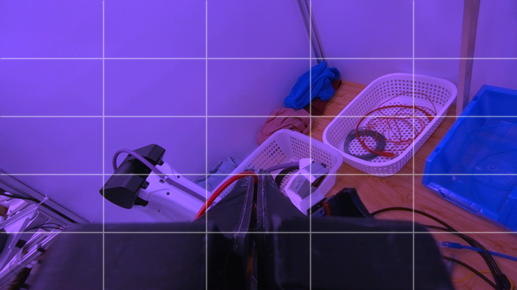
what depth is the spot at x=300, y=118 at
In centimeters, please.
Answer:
92.4 cm.
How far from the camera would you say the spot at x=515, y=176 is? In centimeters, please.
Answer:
53.0 cm.
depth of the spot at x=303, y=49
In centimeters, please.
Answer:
100.9 cm.
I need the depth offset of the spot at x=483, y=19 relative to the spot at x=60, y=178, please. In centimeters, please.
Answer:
-16.0 cm.
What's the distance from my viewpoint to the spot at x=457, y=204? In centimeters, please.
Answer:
54.8 cm.
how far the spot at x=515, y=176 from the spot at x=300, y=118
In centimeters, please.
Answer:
56.4 cm.
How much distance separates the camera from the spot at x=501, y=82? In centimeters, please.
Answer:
61.4 cm.
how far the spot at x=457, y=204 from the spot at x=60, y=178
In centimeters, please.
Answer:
99.1 cm.
